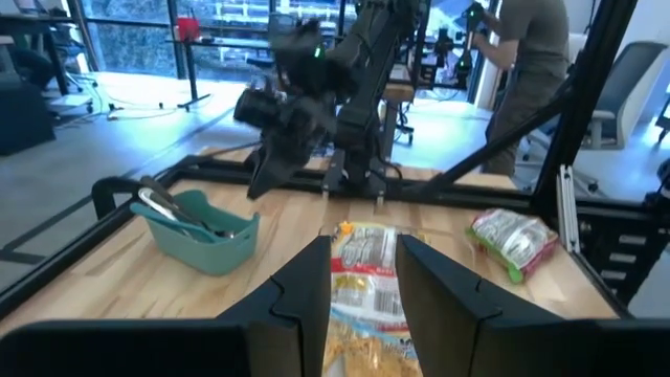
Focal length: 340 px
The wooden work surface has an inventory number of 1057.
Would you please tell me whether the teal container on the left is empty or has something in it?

The teal container has some utensils in it.

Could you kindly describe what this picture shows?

A gripper's black fingers reach over a wooden work surface with plastic packages and a teal container, with a robot arm opposite and a person standing in the office-like room behind.

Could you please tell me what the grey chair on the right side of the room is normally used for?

It is normally used for sitting on, such as while working at a desk.

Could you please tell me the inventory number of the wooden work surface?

It is 1057.

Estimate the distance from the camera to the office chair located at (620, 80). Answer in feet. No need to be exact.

7

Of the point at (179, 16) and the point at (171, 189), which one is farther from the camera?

point at (179, 16)

